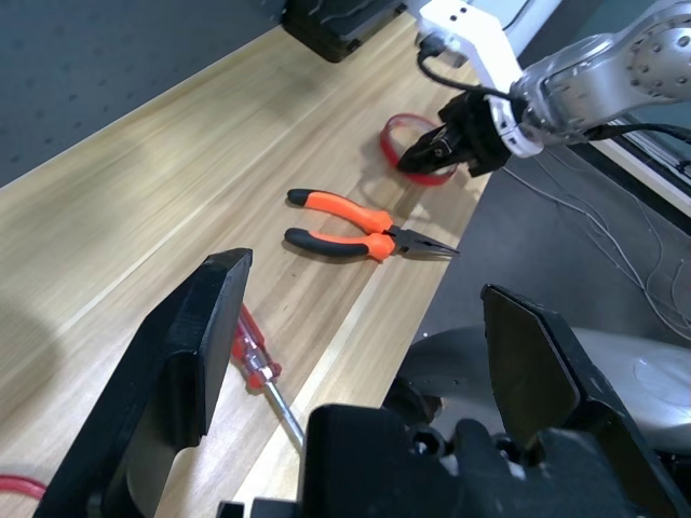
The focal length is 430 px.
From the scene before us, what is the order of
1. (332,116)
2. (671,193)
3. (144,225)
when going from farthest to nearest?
1. (671,193)
2. (332,116)
3. (144,225)

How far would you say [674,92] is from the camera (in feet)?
0.823

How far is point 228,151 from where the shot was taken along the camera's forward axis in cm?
37.9

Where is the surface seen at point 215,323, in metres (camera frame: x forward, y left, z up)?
(0.088, 0.026, -0.013)

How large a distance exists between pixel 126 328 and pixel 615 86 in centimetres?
34.7

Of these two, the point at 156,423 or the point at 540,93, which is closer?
the point at 156,423

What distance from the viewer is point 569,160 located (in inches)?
67.09

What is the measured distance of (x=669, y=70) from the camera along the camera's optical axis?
244 millimetres

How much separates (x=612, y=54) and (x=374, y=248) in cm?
20.6

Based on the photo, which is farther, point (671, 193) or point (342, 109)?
point (671, 193)

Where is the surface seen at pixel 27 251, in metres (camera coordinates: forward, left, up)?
(0.281, 0.207, 0.007)

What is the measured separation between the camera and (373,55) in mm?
545

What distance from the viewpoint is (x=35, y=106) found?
252 mm

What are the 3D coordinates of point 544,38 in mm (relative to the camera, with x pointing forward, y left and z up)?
(1423, -690, 755)

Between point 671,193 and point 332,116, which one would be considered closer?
point 332,116

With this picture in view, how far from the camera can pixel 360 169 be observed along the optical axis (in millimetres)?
419

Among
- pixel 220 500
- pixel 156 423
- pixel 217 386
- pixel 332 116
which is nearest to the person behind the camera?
pixel 156 423

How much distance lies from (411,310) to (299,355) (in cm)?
10.1

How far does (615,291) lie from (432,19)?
1.418 metres

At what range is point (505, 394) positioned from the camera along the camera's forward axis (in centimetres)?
10.8

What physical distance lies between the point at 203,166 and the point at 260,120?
85mm

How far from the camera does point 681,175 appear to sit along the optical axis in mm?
1663
